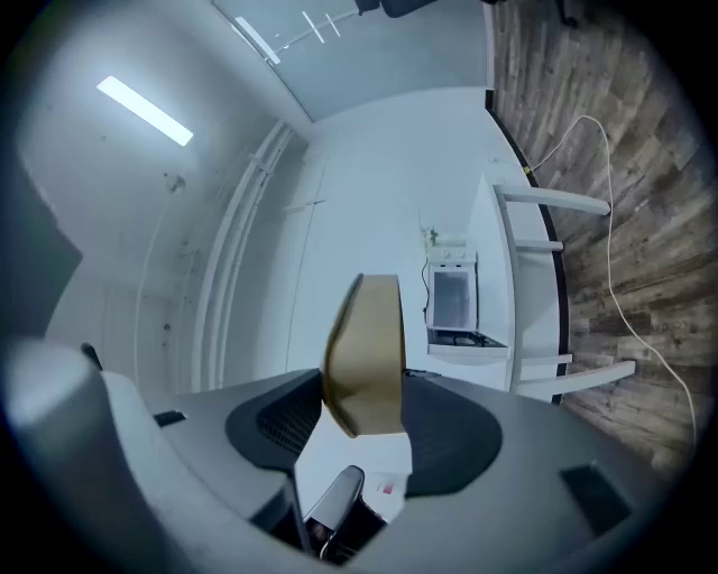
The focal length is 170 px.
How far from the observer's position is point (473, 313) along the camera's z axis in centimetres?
80.2

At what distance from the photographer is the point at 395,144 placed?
1.687m

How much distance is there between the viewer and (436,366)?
3.552ft

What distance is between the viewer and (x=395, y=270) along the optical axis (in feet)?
4.464

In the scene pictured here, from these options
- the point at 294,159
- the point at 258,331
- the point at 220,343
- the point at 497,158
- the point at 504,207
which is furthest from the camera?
the point at 294,159

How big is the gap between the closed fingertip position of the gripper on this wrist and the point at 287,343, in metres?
1.792

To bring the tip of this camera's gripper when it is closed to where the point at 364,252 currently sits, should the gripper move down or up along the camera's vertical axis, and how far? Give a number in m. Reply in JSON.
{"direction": "up", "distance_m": 0.342}

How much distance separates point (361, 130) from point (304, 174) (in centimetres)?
108.9

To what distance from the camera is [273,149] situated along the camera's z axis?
1.971 meters

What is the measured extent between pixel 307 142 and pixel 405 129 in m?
1.783

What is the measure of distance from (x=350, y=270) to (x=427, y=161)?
140.0 centimetres

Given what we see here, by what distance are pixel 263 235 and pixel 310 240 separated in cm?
99.8

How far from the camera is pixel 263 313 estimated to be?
1.883 meters

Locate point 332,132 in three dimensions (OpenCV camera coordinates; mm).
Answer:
(-455, -2533, 2241)

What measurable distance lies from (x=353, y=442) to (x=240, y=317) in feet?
6.715

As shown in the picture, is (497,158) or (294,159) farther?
(294,159)

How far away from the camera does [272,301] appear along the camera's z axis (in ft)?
6.085

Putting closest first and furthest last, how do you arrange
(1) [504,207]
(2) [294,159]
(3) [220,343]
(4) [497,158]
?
(1) [504,207] < (4) [497,158] < (3) [220,343] < (2) [294,159]

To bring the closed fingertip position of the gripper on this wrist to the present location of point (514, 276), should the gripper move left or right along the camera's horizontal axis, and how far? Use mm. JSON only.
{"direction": "right", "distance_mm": 561}

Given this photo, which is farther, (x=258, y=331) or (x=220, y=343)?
(x=258, y=331)

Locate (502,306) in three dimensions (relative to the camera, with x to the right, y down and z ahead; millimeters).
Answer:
(525, 81, 516)

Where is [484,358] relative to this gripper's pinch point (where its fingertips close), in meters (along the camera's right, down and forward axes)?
(0.407, 0.184, 0.342)

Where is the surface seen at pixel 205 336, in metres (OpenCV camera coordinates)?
(-1.594, 0.541, 1.351)

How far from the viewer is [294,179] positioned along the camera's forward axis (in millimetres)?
2296

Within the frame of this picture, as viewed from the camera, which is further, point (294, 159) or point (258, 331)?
point (294, 159)

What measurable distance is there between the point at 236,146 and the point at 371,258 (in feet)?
11.300

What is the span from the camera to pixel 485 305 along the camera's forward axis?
709 millimetres
